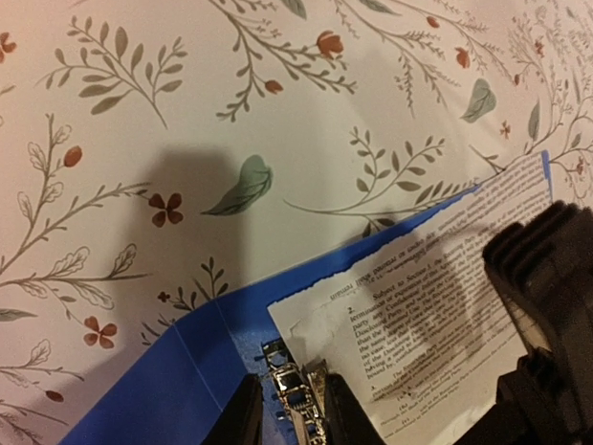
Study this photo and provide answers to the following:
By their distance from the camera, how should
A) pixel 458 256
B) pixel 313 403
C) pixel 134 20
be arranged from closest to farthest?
pixel 134 20 < pixel 313 403 < pixel 458 256

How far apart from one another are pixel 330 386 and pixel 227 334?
49 mm

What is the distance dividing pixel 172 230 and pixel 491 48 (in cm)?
19.0

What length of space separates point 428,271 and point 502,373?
124mm

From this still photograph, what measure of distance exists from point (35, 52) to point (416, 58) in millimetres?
157

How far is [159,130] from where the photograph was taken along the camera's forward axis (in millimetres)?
101

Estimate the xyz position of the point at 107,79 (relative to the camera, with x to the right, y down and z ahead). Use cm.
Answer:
(-6.5, -4.9, 9.2)

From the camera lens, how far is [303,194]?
121mm

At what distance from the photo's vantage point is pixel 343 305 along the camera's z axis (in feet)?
0.428

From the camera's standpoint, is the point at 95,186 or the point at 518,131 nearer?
the point at 95,186

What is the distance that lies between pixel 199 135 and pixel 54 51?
2.55 inches

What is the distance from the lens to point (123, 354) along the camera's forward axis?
10.6cm

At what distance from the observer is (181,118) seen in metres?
0.102

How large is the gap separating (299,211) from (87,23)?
10.8 centimetres

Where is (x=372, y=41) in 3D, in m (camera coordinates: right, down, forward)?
(0.032, -0.077, 0.121)

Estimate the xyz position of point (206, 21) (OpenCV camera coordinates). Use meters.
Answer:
(-0.032, -0.072, 0.099)

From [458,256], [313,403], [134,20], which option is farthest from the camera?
[458,256]

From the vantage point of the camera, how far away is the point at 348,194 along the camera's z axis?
12.8cm

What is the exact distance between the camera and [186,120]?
0.339ft

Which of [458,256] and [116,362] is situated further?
[458,256]

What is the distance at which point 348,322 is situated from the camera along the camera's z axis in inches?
5.19

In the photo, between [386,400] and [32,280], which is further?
[386,400]

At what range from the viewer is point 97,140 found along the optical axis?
94 millimetres
